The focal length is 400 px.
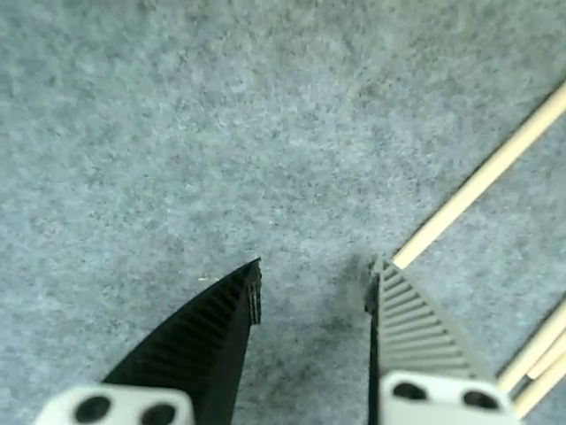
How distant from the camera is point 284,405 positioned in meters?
0.16

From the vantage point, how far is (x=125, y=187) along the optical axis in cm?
12.3

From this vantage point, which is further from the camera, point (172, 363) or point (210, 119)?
point (210, 119)

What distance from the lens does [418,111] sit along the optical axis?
115 millimetres

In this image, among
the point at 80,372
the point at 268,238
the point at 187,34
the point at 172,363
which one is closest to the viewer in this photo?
the point at 172,363

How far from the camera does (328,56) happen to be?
10.9cm

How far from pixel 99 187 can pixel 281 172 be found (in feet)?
0.19

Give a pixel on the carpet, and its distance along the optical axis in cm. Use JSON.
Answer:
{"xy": [178, 116], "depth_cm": 11.5}

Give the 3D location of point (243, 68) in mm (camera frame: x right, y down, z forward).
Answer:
(-11, -40, 110)

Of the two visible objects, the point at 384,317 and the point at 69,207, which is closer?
the point at 384,317

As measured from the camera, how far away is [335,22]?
107 mm

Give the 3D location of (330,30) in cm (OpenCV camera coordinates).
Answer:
(1.3, -4.9, 10.7)

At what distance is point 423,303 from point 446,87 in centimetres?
6.0

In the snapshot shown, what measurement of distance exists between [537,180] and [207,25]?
0.352 ft

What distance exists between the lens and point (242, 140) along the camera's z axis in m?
0.12

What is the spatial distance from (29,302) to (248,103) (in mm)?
104

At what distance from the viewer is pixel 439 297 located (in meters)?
0.14

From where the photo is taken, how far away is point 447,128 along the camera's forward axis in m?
0.12
